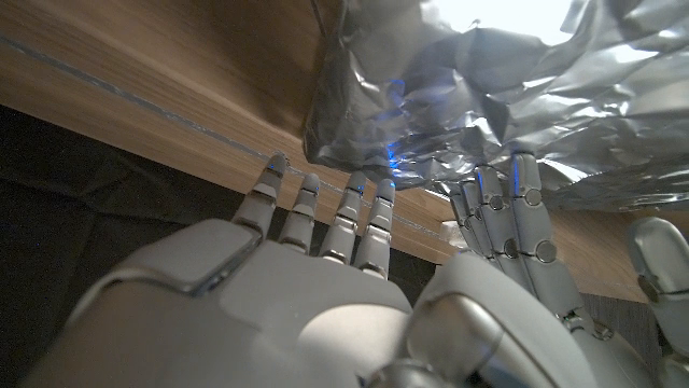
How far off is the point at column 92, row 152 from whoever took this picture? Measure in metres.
Looks like 0.381 m.
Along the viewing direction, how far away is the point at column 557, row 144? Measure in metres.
Its depth is about 0.137 m.
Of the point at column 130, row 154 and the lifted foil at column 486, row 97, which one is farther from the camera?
The point at column 130, row 154 is farther.
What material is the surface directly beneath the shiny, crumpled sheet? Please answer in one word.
Wood
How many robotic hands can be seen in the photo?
Two robotic hands
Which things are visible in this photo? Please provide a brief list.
Robotic hands, crumpled foil, wooden surface, dark fabric
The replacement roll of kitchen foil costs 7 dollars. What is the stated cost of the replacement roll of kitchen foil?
The replacement roll of kitchen foil costs 7 dollars.
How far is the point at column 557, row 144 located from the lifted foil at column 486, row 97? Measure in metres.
That's roughly 0.062 m.
